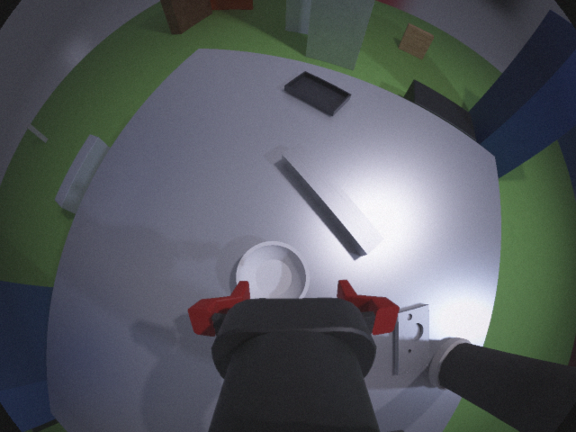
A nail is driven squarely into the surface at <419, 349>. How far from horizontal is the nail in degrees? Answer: 90
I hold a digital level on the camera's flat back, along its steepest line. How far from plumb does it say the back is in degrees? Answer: 73
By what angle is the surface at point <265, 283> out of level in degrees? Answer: 0
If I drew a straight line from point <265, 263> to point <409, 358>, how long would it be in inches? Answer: 10
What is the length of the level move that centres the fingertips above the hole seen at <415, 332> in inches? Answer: 8
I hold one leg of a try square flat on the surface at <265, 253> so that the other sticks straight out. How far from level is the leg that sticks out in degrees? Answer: 37
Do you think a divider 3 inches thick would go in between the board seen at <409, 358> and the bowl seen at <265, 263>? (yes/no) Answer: yes
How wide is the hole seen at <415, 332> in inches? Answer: 1
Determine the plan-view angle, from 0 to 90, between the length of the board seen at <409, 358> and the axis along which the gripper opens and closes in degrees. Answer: 87
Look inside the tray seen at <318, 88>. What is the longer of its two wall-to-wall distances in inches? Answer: 4
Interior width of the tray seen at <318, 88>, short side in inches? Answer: 2
